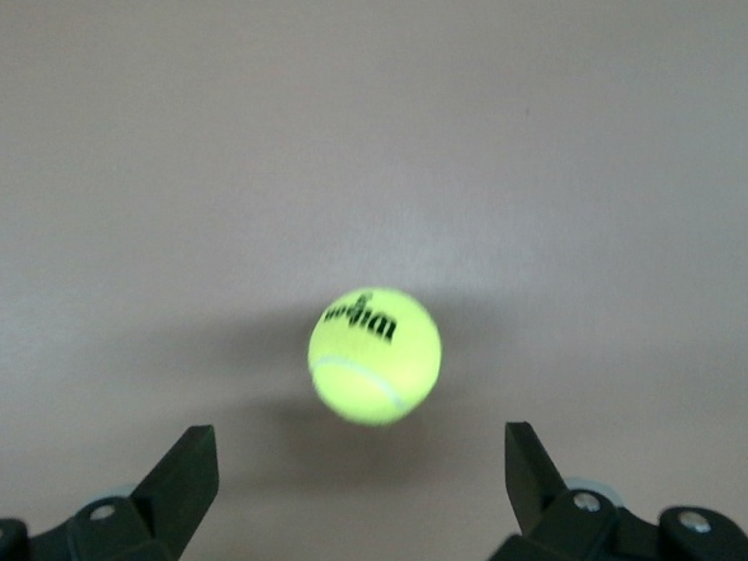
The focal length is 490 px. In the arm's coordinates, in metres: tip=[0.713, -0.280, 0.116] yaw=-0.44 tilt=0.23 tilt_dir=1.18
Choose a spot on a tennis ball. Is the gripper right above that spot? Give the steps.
Tennis ball: at (372, 353)
Going straight down, the gripper lands at: (373, 396)
Offset right in the image ≈ 0.000 m
Offset up in the image ≈ 0.022 m
Image right, in the arm's axes = (cos(yaw), sin(yaw)) = (cos(-0.44), sin(-0.44)) = (0.905, -0.426)
Image up, in the arm's axes = (-sin(yaw), cos(yaw)) = (0.426, 0.905)
Move = offset right × image right + offset up × image up = 0.000 × (0.905, -0.426) + 0.022 × (0.426, 0.905) = (0.009, 0.020) m
Target = tip + move = (0.713, -0.280) + (0.009, 0.020) = (0.722, -0.260) m
Distance to move = √(0.009² + 0.020²) = 0.022 m
Lined up (within 0.02 m)? 0.022 ≥ 0.02, so no
